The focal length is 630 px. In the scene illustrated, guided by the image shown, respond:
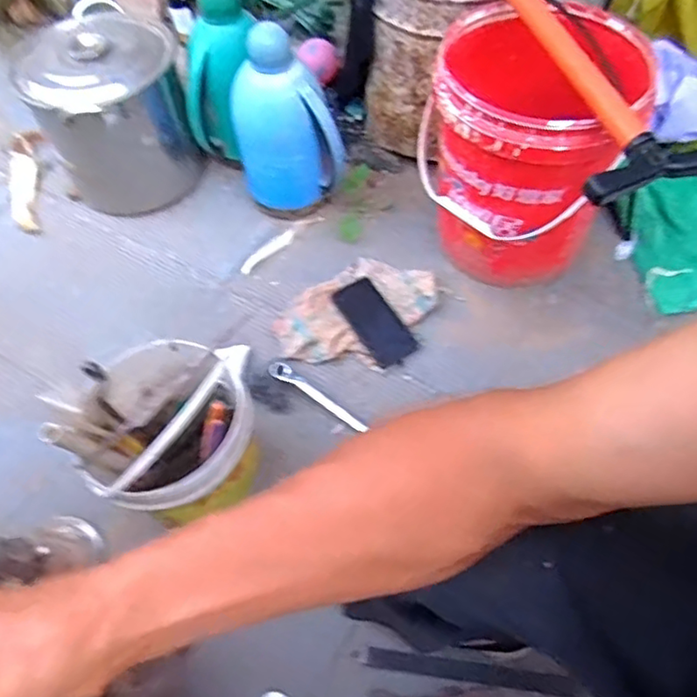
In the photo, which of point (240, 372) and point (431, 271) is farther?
point (431, 271)

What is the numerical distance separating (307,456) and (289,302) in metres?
0.270

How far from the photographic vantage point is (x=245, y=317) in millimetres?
1090

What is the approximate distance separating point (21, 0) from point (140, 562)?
1.740 meters

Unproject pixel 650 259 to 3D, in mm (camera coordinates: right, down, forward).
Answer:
(568, -167, 1147)

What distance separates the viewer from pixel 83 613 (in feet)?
0.989

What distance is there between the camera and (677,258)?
1159 mm

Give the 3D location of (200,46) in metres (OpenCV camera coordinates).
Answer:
(-0.255, -0.520, 1.071)

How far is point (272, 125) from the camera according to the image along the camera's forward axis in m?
1.016

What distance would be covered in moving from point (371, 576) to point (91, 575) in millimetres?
142

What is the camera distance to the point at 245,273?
1126 mm

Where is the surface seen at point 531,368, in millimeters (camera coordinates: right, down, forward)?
(294, 31, 997)

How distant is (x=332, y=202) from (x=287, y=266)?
0.178 m

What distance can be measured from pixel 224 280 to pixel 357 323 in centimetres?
26.7

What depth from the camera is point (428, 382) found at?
99.1 cm

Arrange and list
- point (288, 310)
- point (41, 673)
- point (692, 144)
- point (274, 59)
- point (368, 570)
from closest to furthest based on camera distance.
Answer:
point (41, 673), point (368, 570), point (274, 59), point (288, 310), point (692, 144)

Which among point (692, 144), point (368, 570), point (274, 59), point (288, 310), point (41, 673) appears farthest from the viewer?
point (692, 144)

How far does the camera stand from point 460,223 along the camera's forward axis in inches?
38.30

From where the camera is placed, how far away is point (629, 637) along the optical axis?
414 mm

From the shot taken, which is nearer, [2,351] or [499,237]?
[499,237]

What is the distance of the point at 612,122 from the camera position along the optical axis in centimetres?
73.0

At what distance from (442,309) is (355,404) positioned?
0.221 meters

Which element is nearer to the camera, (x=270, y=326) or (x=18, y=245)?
(x=270, y=326)
